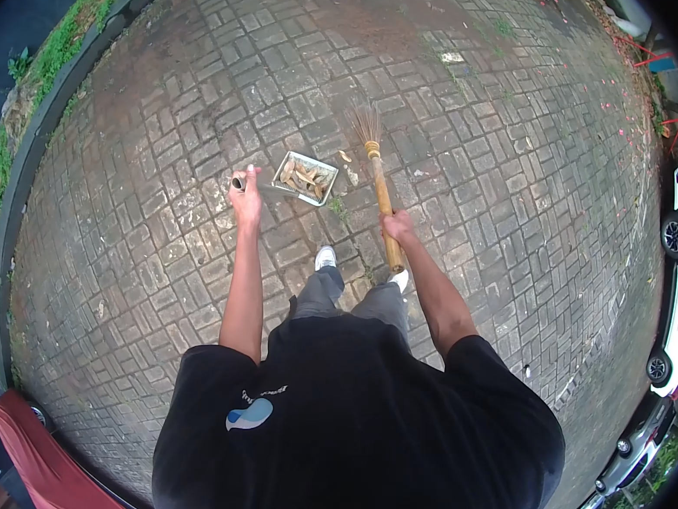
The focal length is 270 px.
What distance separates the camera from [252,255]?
1.500ft

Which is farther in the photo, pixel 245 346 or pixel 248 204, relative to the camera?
pixel 248 204

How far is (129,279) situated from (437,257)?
1.902 meters

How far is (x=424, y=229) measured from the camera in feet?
4.631

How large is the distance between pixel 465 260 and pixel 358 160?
2.747 feet

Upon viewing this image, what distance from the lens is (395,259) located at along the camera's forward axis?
56.6 centimetres

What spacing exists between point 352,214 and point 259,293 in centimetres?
100.9

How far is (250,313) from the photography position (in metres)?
0.412

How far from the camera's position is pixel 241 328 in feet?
1.295

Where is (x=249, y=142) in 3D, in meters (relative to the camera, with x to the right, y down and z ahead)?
(-0.478, -0.618, 1.314)

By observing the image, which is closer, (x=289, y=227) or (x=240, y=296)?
(x=240, y=296)

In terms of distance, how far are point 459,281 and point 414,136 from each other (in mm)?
876

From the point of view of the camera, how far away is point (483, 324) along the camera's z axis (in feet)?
5.070

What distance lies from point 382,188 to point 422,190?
0.768m

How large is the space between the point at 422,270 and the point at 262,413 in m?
0.388

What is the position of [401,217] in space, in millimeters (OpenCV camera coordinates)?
(146, -84, 603)

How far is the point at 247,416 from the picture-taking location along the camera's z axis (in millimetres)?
215

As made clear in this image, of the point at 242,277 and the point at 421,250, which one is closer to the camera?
the point at 242,277

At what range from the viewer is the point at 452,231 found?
1.442 meters

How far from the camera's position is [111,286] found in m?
1.338

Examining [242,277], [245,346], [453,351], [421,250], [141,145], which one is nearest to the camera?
[453,351]

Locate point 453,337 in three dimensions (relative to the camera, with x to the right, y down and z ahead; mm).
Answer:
(174, 123, 364)

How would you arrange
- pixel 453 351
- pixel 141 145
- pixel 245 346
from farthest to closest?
pixel 141 145
pixel 245 346
pixel 453 351
